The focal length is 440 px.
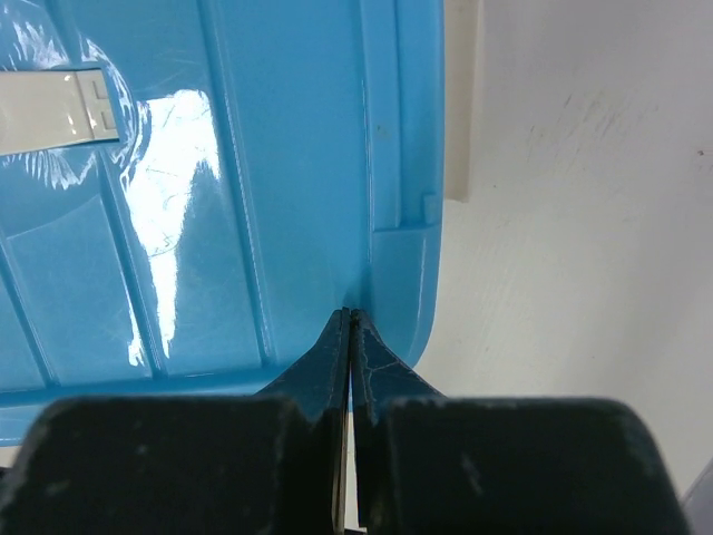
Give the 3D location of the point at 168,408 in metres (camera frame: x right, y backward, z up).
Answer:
(-0.015, -0.035, -0.011)

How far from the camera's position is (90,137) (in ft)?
0.53

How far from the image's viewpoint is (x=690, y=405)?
0.42 meters

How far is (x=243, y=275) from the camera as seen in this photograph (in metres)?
0.17

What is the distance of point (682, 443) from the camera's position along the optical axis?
434 mm

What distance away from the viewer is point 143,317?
0.570ft

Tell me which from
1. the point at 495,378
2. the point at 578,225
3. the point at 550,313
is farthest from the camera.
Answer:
the point at 495,378

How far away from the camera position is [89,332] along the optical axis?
6.85 inches

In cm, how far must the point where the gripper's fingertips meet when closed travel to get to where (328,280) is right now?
2.2

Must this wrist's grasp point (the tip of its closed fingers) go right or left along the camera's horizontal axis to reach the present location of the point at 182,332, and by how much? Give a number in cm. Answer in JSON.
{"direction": "left", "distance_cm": 6.8}

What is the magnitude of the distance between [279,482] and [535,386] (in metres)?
0.42

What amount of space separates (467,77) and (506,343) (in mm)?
223

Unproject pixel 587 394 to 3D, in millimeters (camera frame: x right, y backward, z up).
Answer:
(219, -408, -118)

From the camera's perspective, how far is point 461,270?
357 millimetres

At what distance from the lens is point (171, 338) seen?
0.17 m

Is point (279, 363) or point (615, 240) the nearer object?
point (279, 363)

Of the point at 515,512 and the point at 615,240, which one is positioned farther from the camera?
the point at 615,240

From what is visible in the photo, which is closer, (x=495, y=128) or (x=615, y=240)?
(x=495, y=128)

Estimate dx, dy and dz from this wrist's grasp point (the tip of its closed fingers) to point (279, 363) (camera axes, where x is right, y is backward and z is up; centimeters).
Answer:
(-2.9, -2.4, -2.1)

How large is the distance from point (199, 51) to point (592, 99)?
278 mm

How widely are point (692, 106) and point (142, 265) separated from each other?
1.236ft

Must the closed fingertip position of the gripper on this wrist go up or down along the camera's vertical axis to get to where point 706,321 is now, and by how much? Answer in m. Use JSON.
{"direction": "down", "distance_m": 0.030}

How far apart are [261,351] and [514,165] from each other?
24.4 centimetres

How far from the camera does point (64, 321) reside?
0.17 metres

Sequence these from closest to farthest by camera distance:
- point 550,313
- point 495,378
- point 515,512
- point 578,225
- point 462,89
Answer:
point 515,512, point 462,89, point 578,225, point 550,313, point 495,378

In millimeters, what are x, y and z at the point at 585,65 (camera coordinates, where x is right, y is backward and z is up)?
(160, -300, 142)

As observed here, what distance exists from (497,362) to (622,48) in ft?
0.86
